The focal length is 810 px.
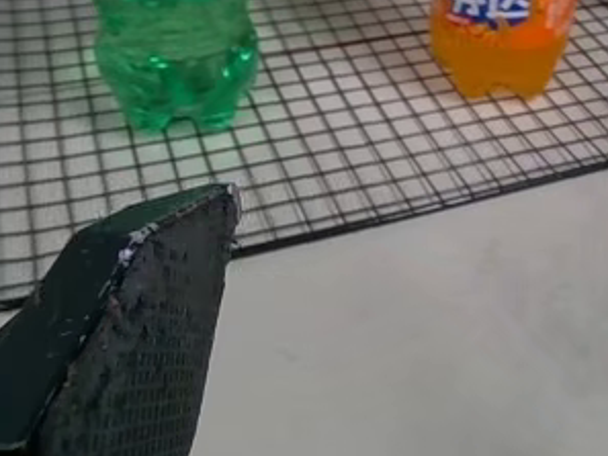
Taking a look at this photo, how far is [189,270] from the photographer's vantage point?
9.1 centimetres

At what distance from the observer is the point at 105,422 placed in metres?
0.071

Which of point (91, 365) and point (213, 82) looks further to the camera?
point (213, 82)

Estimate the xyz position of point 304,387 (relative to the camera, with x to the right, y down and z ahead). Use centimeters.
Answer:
(0.1, 4.5, 23.9)

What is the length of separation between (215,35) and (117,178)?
6.2 centimetres

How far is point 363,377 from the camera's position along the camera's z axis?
0.791 feet

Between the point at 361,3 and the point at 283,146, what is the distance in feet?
0.372

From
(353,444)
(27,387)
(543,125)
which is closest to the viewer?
(27,387)

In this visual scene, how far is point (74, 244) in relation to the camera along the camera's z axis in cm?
8.2

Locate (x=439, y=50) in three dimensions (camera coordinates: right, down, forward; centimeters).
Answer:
(5.7, -7.5, 33.4)

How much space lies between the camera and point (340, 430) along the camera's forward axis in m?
0.229

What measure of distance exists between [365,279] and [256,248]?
1.48 inches

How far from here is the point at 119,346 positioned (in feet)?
0.242

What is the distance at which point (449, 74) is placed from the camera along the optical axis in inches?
13.71

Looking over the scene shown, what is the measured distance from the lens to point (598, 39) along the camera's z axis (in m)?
0.369

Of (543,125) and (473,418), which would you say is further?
(543,125)

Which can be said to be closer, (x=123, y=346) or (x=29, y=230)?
(x=123, y=346)

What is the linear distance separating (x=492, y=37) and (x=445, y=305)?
0.374ft

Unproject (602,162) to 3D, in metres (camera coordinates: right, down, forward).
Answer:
(0.117, -0.025, 0.305)

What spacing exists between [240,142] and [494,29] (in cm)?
10.7

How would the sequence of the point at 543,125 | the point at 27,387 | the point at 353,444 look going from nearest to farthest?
the point at 27,387
the point at 353,444
the point at 543,125

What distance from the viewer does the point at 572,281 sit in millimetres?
265

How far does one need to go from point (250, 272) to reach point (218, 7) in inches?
3.67
